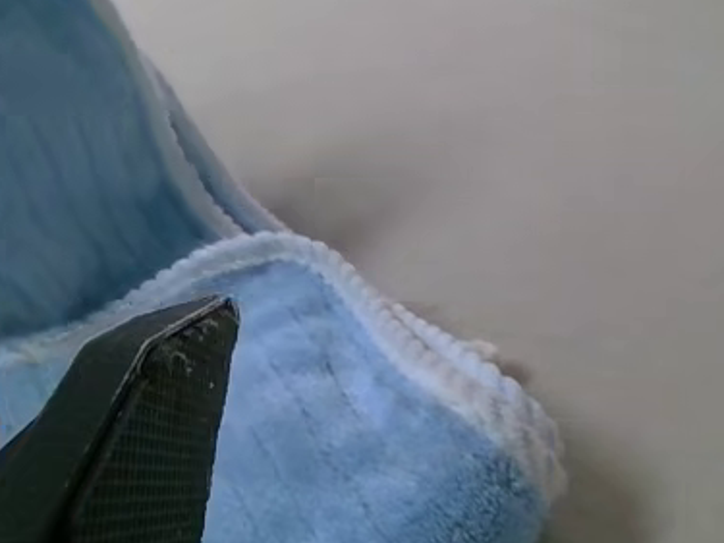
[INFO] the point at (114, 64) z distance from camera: 0.249 m.
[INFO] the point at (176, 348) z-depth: 0.083 m.
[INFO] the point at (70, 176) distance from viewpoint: 0.255 m.
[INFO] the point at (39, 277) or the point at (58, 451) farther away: The point at (39, 277).
